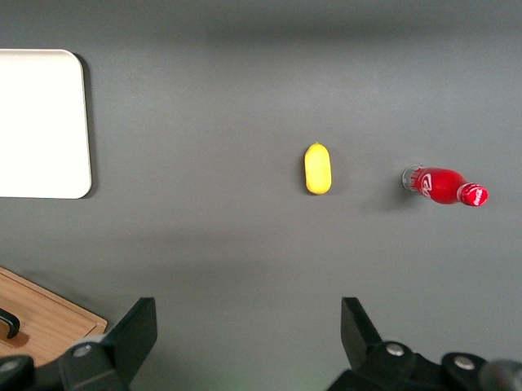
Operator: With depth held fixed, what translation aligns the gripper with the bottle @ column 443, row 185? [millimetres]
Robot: 258 mm right, 32 mm up.
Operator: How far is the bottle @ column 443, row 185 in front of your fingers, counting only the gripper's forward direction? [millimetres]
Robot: About 289 mm.
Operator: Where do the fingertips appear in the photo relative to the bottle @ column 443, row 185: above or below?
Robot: Below.
